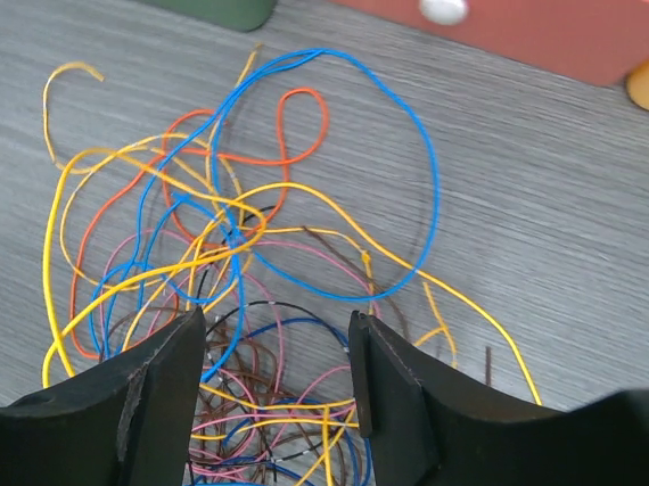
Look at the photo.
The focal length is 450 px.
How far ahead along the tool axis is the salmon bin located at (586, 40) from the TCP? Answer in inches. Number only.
4.9
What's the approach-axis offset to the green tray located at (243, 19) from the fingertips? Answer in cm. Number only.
18.6
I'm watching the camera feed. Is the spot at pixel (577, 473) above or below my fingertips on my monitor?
below
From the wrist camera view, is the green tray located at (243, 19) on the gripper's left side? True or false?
true
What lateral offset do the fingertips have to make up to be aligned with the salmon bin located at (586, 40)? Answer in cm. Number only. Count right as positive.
+13.7
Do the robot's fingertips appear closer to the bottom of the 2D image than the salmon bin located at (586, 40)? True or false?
true
